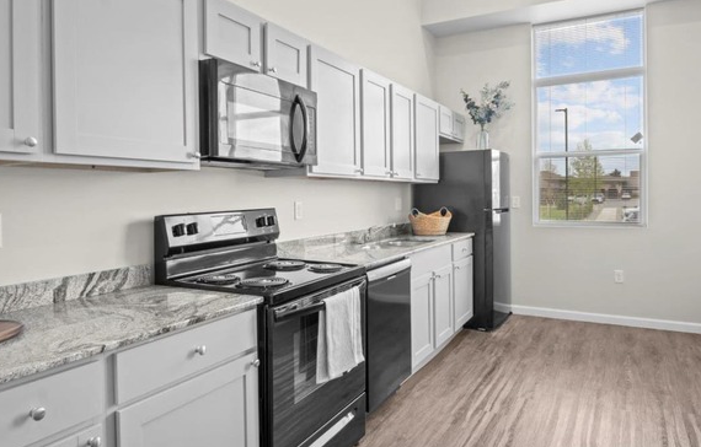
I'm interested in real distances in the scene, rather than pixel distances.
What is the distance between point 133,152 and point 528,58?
433cm

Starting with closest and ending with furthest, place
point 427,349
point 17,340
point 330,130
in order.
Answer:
point 17,340 < point 330,130 < point 427,349

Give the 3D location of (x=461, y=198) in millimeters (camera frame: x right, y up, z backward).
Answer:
(1028, 234, -4424)

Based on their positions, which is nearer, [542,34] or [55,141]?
[55,141]

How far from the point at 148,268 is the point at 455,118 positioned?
11.9 feet

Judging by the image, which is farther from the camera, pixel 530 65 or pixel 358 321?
pixel 530 65

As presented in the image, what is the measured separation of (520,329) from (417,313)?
5.57 ft

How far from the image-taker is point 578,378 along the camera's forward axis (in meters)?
3.26

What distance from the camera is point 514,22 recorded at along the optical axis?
486cm

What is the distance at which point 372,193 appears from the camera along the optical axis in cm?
396

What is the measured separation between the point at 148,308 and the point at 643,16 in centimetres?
488

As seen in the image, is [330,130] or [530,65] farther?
[530,65]

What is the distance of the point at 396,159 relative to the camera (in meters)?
3.60

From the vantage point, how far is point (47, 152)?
1.43 meters

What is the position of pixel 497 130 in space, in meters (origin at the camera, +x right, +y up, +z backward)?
(1.54, 0.97, -5.00)

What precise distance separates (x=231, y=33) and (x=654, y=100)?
4.00 meters

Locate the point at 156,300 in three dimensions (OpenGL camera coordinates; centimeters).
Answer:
(-70, -28, -179)

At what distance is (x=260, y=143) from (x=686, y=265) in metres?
4.08

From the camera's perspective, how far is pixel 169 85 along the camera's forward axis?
1.80 meters

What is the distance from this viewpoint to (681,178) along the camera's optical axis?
424 cm

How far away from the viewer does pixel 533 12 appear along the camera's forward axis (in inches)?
180

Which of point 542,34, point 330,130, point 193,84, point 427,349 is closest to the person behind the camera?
point 193,84

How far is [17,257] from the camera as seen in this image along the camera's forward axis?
1.66 metres
